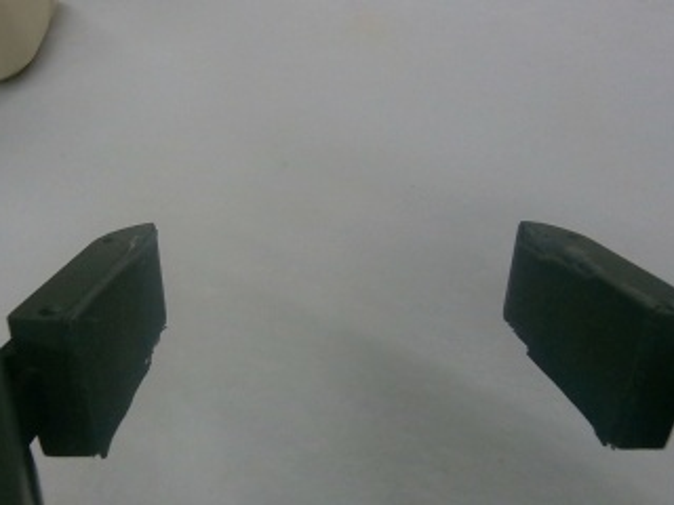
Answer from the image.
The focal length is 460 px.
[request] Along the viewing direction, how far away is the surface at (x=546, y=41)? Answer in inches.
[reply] 8.6
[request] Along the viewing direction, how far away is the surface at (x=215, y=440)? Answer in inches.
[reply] 4.8
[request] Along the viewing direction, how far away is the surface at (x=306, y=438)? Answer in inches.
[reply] 4.9
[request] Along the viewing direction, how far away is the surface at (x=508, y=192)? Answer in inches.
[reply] 6.7
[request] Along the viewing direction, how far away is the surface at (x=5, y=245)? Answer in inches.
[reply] 6.0
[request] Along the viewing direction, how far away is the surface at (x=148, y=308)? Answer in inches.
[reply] 3.5
